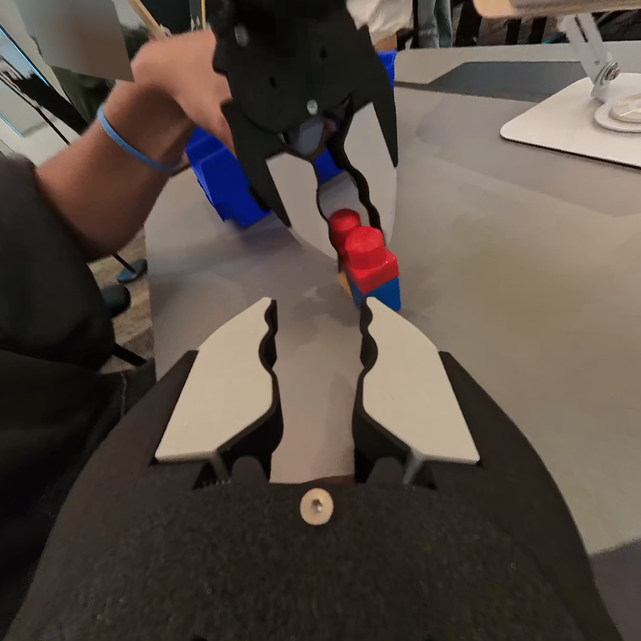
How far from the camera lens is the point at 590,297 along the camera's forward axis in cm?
19.1

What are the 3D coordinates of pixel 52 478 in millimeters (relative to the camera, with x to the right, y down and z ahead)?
(-254, 150, 255)

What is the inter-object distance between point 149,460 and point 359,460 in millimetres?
143

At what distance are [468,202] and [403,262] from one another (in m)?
0.106

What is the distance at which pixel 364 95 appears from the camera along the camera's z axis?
0.156 meters

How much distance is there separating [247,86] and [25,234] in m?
0.281

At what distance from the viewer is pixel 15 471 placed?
0.235 metres

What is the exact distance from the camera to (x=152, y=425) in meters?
0.067

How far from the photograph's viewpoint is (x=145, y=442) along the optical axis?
0.208ft

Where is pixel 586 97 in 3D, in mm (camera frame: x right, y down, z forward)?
(323, -270, 326)

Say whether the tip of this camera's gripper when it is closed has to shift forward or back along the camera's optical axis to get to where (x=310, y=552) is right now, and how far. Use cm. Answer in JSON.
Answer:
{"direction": "back", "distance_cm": 10.0}

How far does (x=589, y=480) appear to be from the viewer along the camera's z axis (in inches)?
5.44

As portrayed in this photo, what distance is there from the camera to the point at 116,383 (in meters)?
0.359

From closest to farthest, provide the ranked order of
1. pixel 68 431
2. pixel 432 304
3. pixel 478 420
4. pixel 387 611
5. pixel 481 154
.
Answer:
1. pixel 387 611
2. pixel 478 420
3. pixel 432 304
4. pixel 68 431
5. pixel 481 154

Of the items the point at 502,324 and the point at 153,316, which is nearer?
the point at 502,324

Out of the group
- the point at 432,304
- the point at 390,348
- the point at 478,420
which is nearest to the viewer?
the point at 478,420

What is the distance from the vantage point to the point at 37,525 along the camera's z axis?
22.9 cm

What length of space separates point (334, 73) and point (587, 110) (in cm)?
36.2

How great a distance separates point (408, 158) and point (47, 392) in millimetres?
512

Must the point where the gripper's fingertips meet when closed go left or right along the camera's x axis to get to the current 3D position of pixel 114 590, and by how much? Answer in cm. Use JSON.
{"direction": "left", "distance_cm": 3.0}

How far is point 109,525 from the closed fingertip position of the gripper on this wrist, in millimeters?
112

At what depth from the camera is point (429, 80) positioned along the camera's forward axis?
1.710 ft

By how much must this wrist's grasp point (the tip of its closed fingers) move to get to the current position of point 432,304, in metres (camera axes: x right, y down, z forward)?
(0.095, -0.004, 0.083)

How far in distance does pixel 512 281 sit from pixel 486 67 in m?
0.514

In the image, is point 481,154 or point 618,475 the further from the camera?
point 481,154

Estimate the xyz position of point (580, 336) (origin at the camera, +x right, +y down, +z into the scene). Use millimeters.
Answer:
(173, 11, 179)
